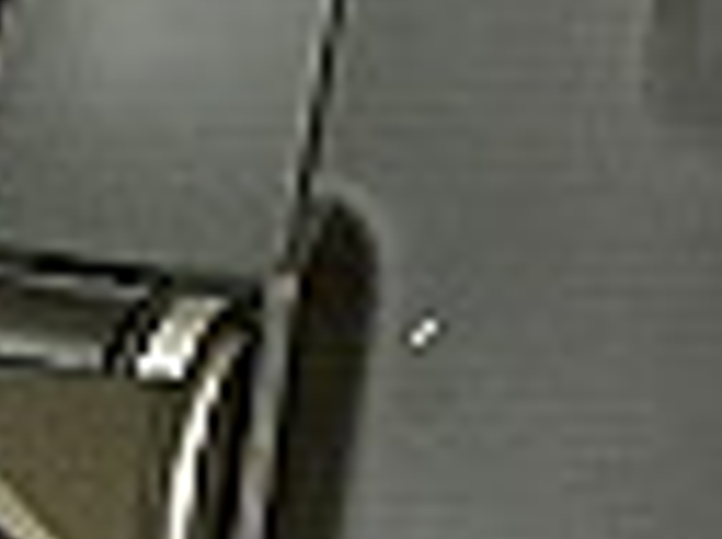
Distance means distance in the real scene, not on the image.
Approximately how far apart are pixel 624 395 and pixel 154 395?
7.37 inches

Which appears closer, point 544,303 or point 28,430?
point 28,430

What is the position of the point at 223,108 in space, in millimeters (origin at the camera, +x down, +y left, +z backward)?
(-74, 64, -471)

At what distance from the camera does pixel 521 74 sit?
1.428ft

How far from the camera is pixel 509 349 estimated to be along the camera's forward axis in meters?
0.418

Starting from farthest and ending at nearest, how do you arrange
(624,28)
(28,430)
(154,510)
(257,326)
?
1. (624,28)
2. (257,326)
3. (154,510)
4. (28,430)

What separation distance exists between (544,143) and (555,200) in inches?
0.95

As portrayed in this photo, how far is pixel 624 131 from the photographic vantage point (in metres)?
0.426

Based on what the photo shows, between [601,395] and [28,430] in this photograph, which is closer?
[28,430]

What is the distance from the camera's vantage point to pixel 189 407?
0.338m

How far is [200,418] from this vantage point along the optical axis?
339mm

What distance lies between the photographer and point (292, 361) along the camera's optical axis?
1.390 feet

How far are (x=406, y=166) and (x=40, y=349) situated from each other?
6.92 inches

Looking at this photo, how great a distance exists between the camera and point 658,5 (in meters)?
0.430

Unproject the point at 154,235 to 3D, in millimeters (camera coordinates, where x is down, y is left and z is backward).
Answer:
(-16, 94, -462)

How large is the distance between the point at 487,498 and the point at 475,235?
0.104m

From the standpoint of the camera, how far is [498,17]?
0.440 metres

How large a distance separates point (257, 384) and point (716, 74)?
0.217 meters

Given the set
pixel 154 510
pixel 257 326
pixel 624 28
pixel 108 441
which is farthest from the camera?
pixel 624 28

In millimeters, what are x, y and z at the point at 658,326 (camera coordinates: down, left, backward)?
(22, -113, -414)

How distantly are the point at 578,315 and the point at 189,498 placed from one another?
172mm

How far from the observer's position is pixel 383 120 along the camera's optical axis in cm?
44.1

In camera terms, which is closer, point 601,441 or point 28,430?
point 28,430
